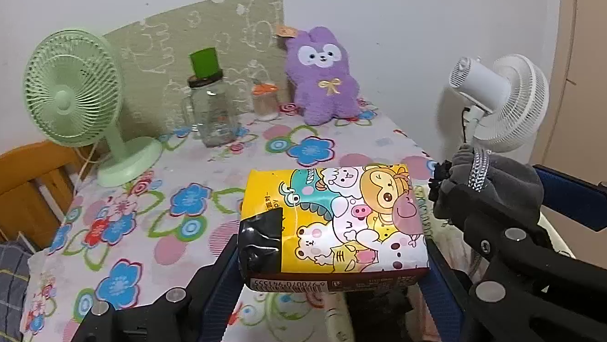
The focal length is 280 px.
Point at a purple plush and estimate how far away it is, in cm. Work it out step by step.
Position in the image: (316, 65)
Edges: (294, 83), (348, 67)
Span in the image = √((348 - 294)² + (83 - 67)²) = 56 px
True span ≈ 11.8 cm
Depth = focal length × true span / span in the image = 280 × 11.8 / 56 = 59.0 cm
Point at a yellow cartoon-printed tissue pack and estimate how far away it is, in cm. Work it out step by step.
Position in the image: (316, 229)
Edges: (238, 233), (421, 224)
Span in the image = √((421 - 238)² + (233 - 224)²) = 183 px
True span ≈ 7.2 cm
Depth = focal length × true span / span in the image = 280 × 7.2 / 183 = 11.0 cm
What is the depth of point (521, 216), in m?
0.080
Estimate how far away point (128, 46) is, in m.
0.474
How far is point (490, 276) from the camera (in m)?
0.062
